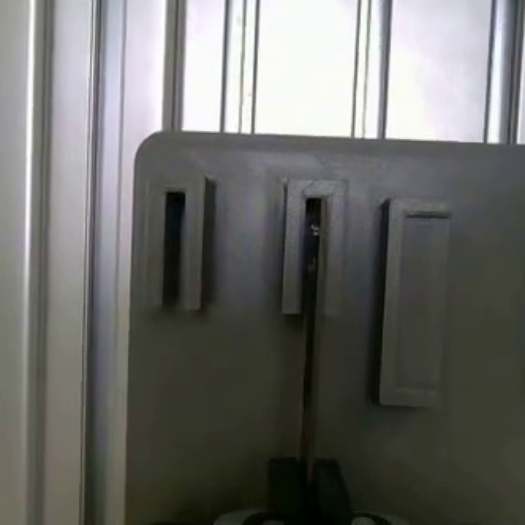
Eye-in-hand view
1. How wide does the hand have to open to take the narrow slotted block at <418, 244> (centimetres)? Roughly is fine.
Around 2 cm
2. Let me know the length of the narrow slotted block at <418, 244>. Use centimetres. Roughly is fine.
Around 6 cm
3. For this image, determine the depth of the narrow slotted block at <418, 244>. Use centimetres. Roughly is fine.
Around 17 cm
